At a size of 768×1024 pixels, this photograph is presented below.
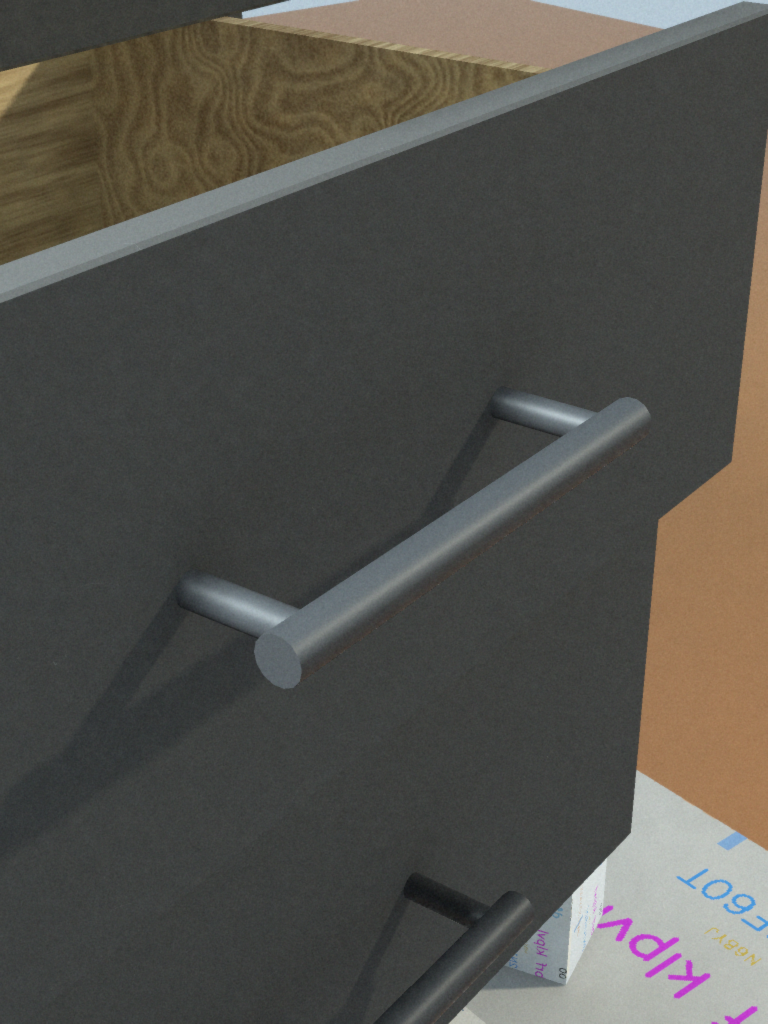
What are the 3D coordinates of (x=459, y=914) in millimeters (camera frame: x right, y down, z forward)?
(21, 113, 476)

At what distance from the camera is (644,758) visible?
2046mm

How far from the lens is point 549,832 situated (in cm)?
56.1

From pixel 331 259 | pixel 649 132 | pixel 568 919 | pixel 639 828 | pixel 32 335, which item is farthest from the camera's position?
pixel 639 828

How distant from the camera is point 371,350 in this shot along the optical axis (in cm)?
35.3

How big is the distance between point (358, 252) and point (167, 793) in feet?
0.38

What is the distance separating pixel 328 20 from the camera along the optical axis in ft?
19.33

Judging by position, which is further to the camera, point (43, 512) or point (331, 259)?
point (331, 259)

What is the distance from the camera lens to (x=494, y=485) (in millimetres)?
353

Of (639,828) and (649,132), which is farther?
(639,828)

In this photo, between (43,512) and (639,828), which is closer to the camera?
(43,512)

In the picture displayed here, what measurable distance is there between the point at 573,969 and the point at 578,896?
4.5 cm

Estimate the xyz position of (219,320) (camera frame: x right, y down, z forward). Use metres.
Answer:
(-0.030, -0.035, 0.310)

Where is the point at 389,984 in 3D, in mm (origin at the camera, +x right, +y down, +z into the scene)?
(2, 138, 496)

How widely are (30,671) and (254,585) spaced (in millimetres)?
61

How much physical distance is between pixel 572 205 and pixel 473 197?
0.05m

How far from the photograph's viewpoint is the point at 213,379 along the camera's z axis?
0.31 m

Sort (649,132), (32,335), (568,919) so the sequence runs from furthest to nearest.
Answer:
(568,919) > (649,132) > (32,335)

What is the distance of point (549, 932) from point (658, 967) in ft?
0.20

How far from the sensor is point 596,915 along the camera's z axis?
2.718 feet

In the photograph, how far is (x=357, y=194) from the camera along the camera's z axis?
1.096 ft

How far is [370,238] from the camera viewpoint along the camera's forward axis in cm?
34.2

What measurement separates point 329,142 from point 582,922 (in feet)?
1.34
